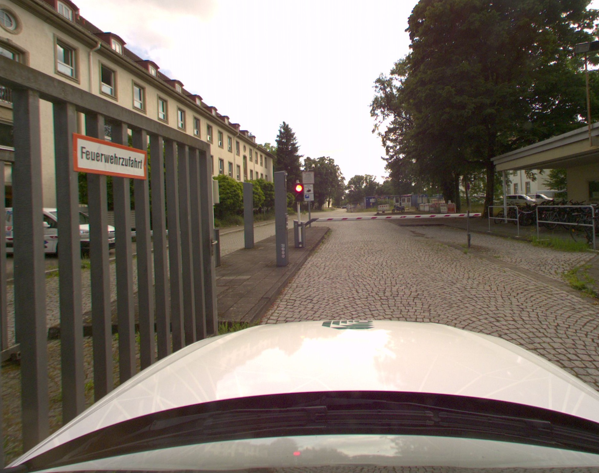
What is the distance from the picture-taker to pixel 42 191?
1746mm

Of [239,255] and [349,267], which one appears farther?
[239,255]

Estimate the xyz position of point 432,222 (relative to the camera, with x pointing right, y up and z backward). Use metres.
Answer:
(9.52, 0.99, -20.98)

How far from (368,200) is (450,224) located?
46.2 meters

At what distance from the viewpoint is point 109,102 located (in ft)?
6.83

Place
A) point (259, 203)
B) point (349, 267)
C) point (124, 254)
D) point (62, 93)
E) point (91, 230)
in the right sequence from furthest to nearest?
point (259, 203)
point (349, 267)
point (124, 254)
point (91, 230)
point (62, 93)

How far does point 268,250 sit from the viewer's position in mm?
9910

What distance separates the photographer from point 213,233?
135 inches

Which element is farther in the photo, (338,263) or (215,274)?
(338,263)

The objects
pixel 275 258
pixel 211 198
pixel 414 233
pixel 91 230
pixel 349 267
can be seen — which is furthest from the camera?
pixel 414 233

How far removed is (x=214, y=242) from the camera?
3.52m

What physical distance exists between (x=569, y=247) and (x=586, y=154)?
215 inches

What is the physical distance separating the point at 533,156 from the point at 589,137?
3.72 m

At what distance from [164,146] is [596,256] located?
8.72m

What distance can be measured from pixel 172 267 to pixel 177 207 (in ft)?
1.69

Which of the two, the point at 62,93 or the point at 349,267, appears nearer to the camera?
the point at 62,93

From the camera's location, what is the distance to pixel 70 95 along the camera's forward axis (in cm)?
182

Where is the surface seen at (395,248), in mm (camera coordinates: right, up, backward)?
(3203, -392, -9929)

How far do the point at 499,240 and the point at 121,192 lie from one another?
11.8 meters

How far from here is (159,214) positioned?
270 centimetres

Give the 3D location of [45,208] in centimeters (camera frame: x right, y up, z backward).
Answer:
(-125, 15, -175)

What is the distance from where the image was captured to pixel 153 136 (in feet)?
8.49

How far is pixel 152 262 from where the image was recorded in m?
2.57
